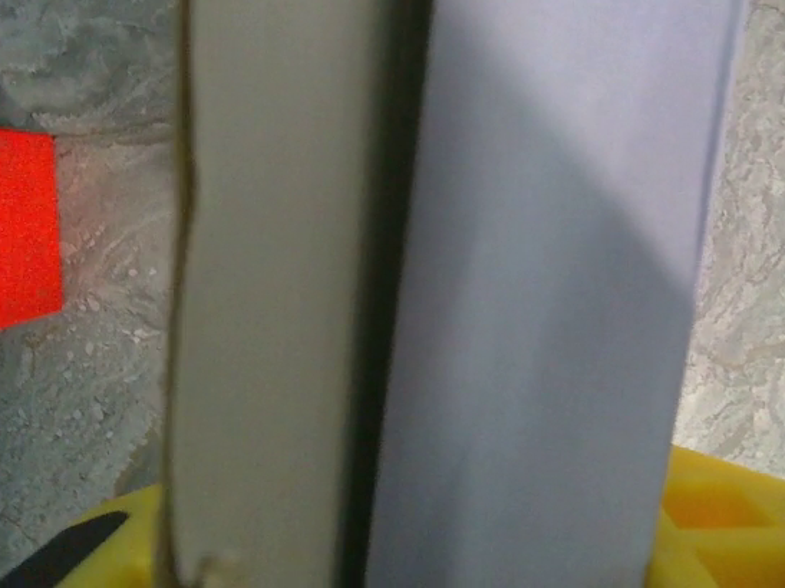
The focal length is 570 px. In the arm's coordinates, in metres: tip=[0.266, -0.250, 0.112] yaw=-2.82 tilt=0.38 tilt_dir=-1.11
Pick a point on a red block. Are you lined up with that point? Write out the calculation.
Red block: pixel (22, 227)
Going straight down, the gripper lands at: (480, 330)
Gap right in the picture ≈ -0.141 m
Gap up in the picture ≈ 0.035 m
Picture right, in the arm's axes = (cos(yaw), sin(yaw)) = (cos(-2.82), sin(-2.82)) = (-0.949, -0.316)
Picture up, in the arm's axes = (-sin(yaw), cos(yaw)) = (0.316, -0.949)
Move = gap right · picture right + gap up · picture up = -0.141 · (-0.949, -0.316) + 0.035 · (0.316, -0.949) = (0.145, 0.011) m
New position = tip + move = (0.266, -0.250) + (0.145, 0.011) = (0.411, -0.239) m
Distance to move = √(0.145² + 0.011²) = 0.145 m
Lined up (within 0.02 m)? 0.145 ≥ 0.02, so no
